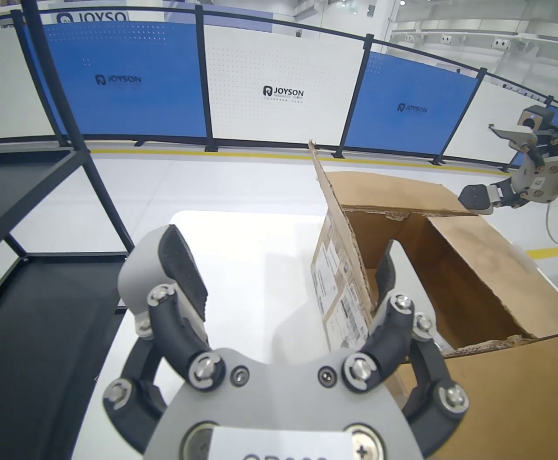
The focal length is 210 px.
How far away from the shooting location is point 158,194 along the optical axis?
1.582m

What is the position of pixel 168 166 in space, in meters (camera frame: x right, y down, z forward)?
(-1.076, -0.586, 1.888)

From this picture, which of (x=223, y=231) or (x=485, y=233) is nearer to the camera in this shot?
(x=485, y=233)

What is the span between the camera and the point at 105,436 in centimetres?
21.5

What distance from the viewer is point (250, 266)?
433 mm

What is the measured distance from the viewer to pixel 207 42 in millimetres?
1657

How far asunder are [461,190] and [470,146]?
3.035 feet

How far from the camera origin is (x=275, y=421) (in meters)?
0.048

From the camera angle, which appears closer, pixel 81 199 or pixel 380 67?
pixel 81 199

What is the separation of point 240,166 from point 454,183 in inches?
94.89

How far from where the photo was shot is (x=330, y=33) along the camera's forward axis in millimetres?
1734

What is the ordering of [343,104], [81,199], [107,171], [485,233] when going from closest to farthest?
[485,233] < [81,199] < [107,171] < [343,104]

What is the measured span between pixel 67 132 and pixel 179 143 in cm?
204.1

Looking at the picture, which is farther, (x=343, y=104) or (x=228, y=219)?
(x=343, y=104)

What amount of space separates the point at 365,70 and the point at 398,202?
2.263 metres

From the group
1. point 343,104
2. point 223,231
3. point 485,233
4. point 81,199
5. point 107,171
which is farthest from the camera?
point 343,104

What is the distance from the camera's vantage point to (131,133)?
2017 millimetres

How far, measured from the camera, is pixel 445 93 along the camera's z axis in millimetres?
2152

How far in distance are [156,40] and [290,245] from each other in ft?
7.205

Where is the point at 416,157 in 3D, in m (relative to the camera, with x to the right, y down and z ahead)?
(1.749, -0.956, 2.709)

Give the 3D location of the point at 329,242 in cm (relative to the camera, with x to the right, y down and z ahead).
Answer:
(7.3, 2.0, 33.3)

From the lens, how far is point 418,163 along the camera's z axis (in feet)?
8.580

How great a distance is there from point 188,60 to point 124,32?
507 mm
